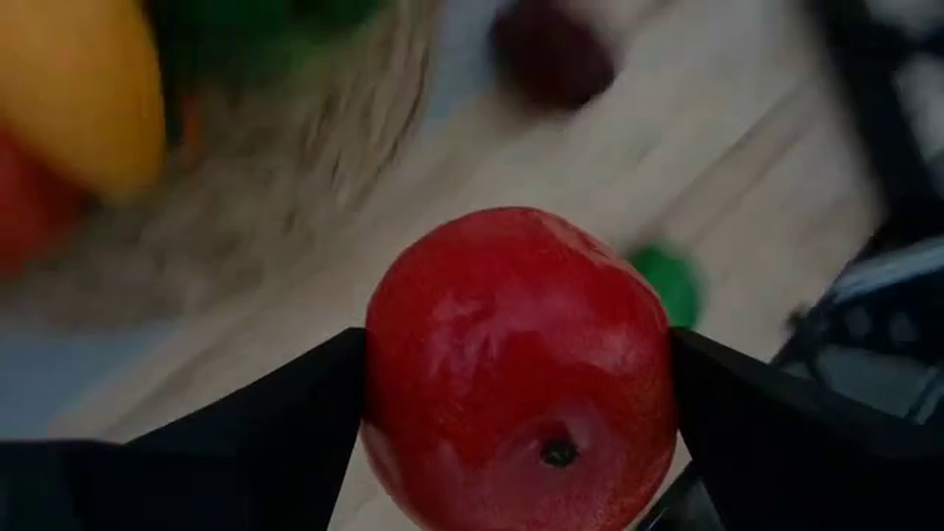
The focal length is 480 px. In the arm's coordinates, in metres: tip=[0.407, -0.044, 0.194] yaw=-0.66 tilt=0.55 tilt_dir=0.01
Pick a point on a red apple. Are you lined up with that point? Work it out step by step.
Red apple: at (519, 419)
Spot straight below the gripper: (519, 353)
Offset right in the picture: about -0.012 m
Offset up in the picture: about -0.007 m
Picture right, in the arm's axes = (cos(yaw), sin(yaw)) = (cos(-0.66), sin(-0.66)) = (0.790, -0.613)
Picture up, in the arm's axes = (-sin(yaw), cos(yaw)) = (0.613, 0.790)
Move = offset right * picture right + offset up * picture up = -0.012 * (0.790, -0.613) + (-0.007) * (0.613, 0.790) = (-0.014, 0.002) m
New position = tip + move = (0.407, -0.044) + (-0.014, 0.002) = (0.393, -0.042) m
Distance to move = sqrt((-0.014)^2 + 0.002^2) = 0.014 m
Lined up (within 0.02 m)? 0.014 < 0.02, so yes
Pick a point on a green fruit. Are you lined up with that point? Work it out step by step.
Green fruit: at (664, 267)
Spot straight below the gripper: (519, 353)
Offset right in the picture: about 0.202 m
Offset up in the picture: about 0.017 m
Picture right, in the arm's axes = (cos(yaw), sin(yaw)) = (cos(-0.66), sin(-0.66)) = (0.790, -0.613)
Picture up, in the arm's axes = (-sin(yaw), cos(yaw)) = (0.613, 0.790)
Move = offset right * picture right + offset up * picture up = 0.202 * (0.790, -0.613) + 0.017 * (0.613, 0.790) = (0.170, -0.110) m
New position = tip + move = (0.407, -0.044) + (0.170, -0.110) = (0.577, -0.154) m
Distance to move = sqrt(0.170^2 + (-0.110)^2) = 0.202 m
Lined up (within 0.02 m)? 0.202 >= 0.02, so no
